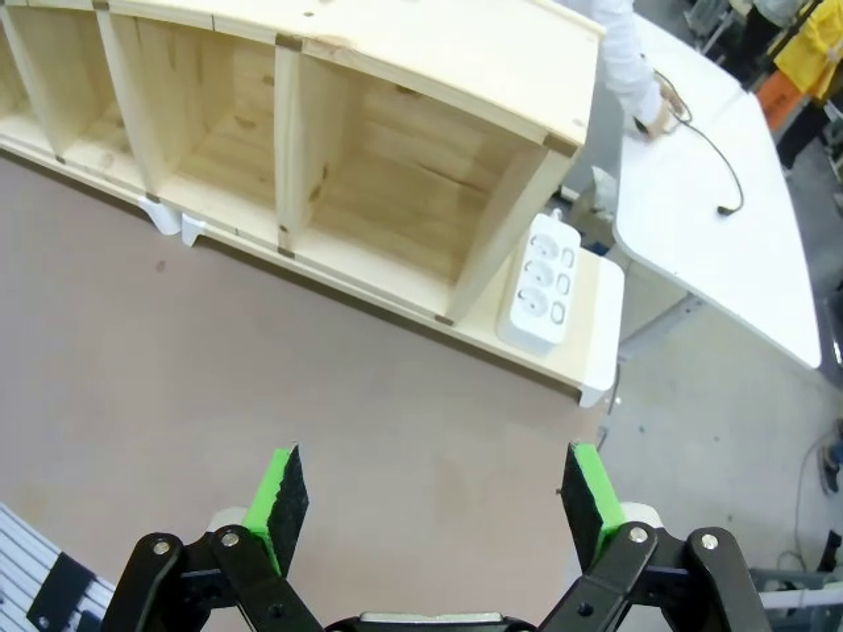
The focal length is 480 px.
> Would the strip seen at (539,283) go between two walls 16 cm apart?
Yes
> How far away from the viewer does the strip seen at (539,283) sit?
53.8 cm
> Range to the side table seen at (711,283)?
77.0 cm
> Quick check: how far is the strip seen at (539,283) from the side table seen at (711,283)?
46.4 cm
